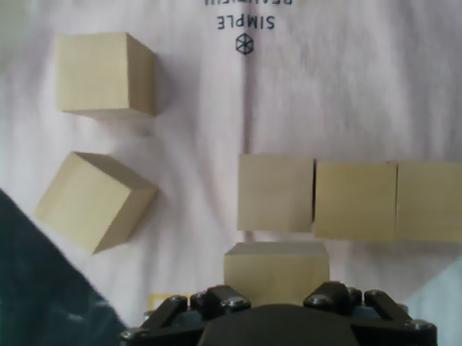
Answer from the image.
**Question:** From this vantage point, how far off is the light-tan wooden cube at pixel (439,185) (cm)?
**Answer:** 32.8 cm

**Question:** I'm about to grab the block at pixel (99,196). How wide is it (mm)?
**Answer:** 80 mm

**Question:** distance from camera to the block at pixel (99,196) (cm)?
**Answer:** 34.4 cm

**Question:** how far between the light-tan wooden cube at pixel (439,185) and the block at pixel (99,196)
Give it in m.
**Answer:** 0.263 m

